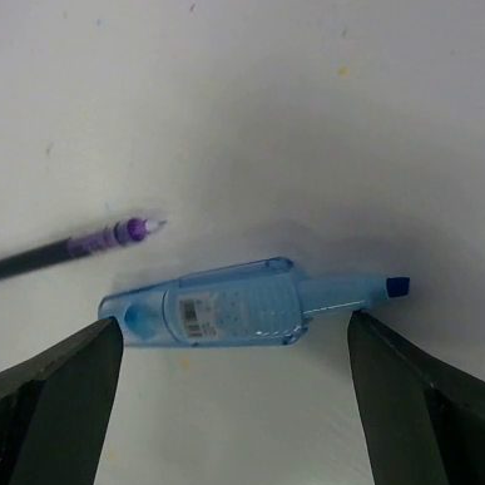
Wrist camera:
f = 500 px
<question>What lateral offset do the fingertips have to make up to be aligned with the blue marker?</question>
<answer>Right 0.3 inches</answer>
